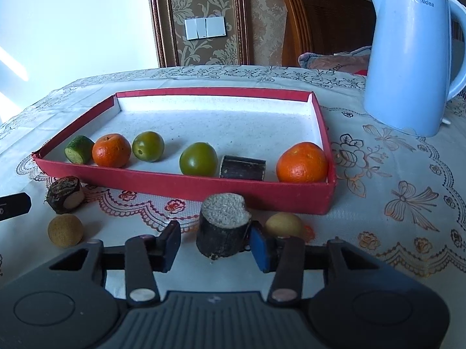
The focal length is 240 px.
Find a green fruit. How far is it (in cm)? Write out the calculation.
Location: (198, 159)
Edges: (180, 157), (217, 160)
Span in pixels = √((217 − 180)² + (160 − 157)²) = 37 px
True span ≈ 3.3 cm
Depth = focal length × true span / span in pixels = 240 × 3.3 / 37 = 21.4 cm
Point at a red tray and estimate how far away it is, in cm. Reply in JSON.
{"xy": [310, 197], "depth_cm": 16.5}
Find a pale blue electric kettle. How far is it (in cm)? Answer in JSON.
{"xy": [409, 89], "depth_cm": 24.5}
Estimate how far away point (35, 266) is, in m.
0.150
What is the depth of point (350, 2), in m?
1.068
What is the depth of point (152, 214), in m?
0.197
